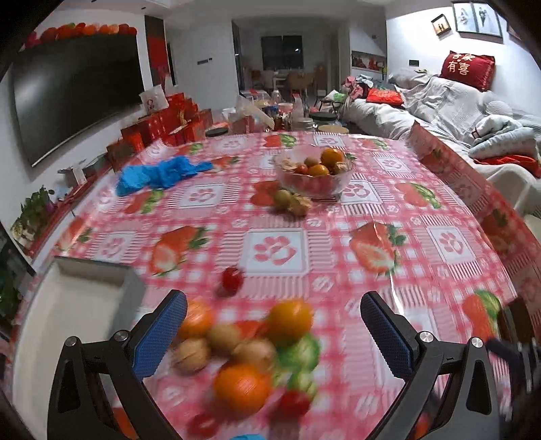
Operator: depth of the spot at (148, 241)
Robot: 26.3 cm
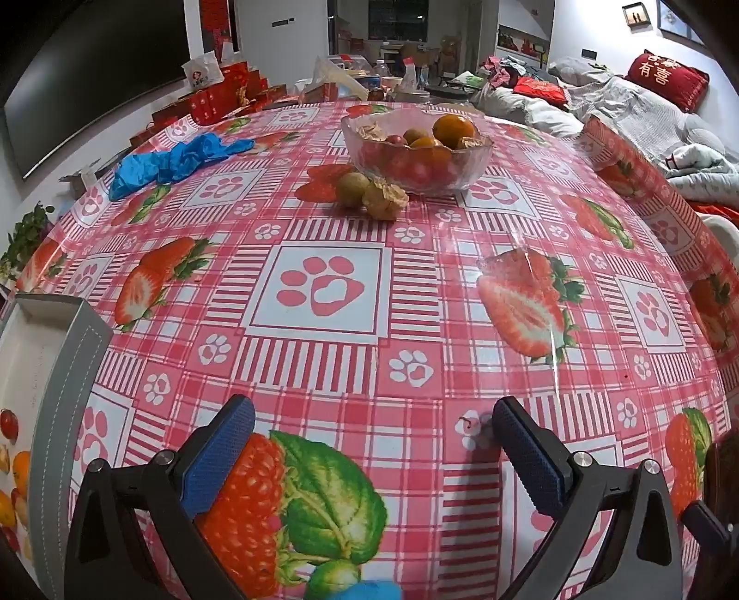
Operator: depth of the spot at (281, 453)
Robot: 10.2 cm
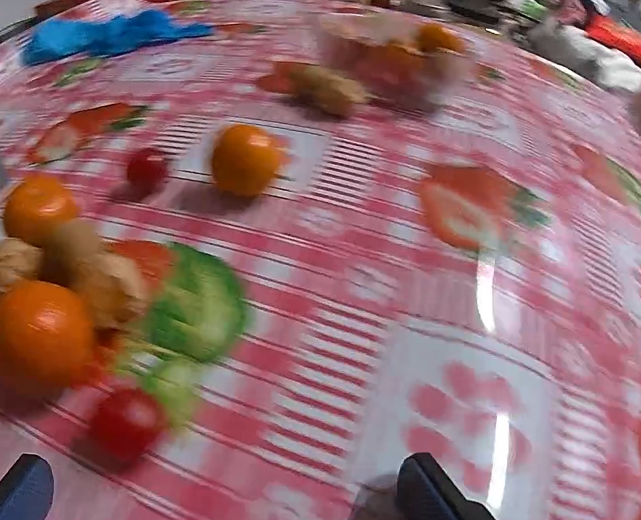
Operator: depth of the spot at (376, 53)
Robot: 26.0 cm
